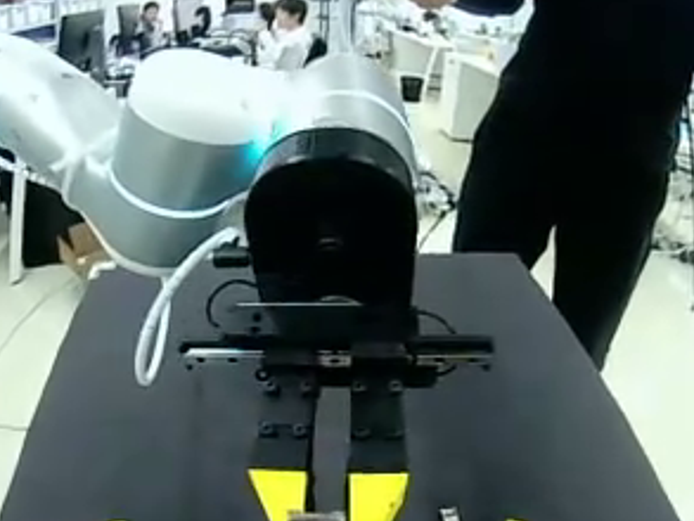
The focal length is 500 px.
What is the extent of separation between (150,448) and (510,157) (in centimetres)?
80.1

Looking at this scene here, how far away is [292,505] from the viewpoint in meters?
0.151

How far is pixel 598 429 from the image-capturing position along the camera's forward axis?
473mm

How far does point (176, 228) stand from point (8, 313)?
2057 millimetres

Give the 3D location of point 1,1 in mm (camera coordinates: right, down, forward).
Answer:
(-3086, -2615, 3367)

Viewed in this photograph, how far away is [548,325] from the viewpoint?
0.626 metres

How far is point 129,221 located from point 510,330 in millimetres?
473

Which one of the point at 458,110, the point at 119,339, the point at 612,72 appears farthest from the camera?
the point at 458,110

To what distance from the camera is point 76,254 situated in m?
1.921

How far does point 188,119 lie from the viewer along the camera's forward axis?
281 millimetres

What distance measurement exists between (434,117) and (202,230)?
4431 millimetres

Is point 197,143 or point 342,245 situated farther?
point 197,143

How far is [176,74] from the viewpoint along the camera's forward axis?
29.1 cm

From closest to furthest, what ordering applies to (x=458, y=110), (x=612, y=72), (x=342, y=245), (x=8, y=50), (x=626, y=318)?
1. (x=342, y=245)
2. (x=8, y=50)
3. (x=612, y=72)
4. (x=626, y=318)
5. (x=458, y=110)

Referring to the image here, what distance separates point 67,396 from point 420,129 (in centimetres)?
393.9

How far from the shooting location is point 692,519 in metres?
1.139

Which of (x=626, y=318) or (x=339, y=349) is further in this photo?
(x=626, y=318)

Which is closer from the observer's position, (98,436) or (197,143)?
(197,143)

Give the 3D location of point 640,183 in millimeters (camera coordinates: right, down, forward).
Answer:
(545, -168, 821)

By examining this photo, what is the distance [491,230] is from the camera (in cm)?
100.4

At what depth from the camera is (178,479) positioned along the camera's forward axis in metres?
0.413

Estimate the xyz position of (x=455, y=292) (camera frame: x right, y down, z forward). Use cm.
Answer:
(15.0, 4.2, 67.9)

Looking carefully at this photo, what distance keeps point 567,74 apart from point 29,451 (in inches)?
37.49
